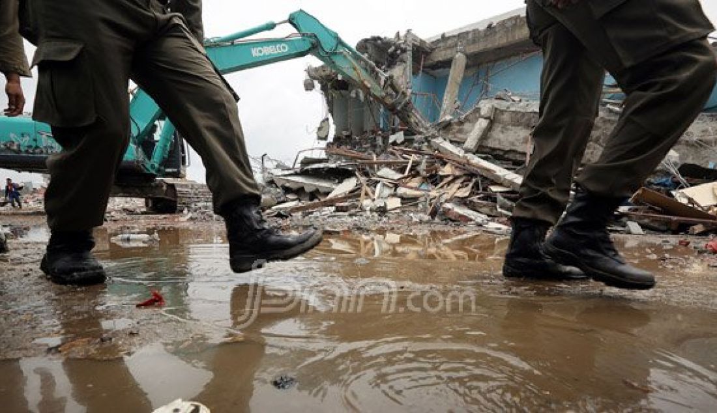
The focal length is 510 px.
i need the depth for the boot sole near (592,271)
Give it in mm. 1372 mm.
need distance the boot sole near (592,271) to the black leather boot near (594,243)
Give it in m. 0.078 m.
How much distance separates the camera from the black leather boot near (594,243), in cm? 139.0 cm.
